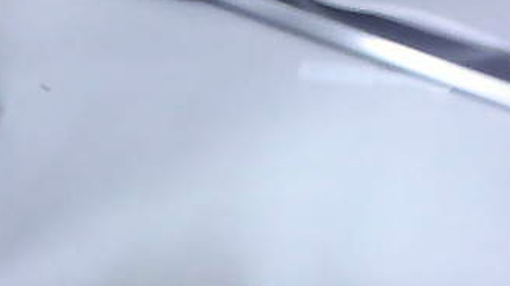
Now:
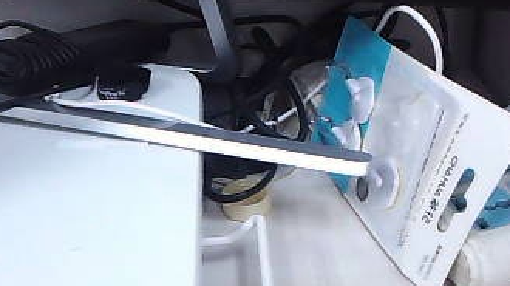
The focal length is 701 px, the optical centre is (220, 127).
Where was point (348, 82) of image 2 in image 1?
out of view
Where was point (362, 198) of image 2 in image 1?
out of view
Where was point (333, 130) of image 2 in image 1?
out of view
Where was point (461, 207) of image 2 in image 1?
out of view
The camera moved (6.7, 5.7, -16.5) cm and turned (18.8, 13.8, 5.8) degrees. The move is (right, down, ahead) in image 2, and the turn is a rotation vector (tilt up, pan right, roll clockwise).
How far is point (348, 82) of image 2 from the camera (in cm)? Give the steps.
In image 1: out of view, so can't triangulate
Estimated depth: about 46.3 cm
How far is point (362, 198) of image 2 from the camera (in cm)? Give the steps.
In image 1: out of view, so can't triangulate
Estimated depth: about 43.3 cm
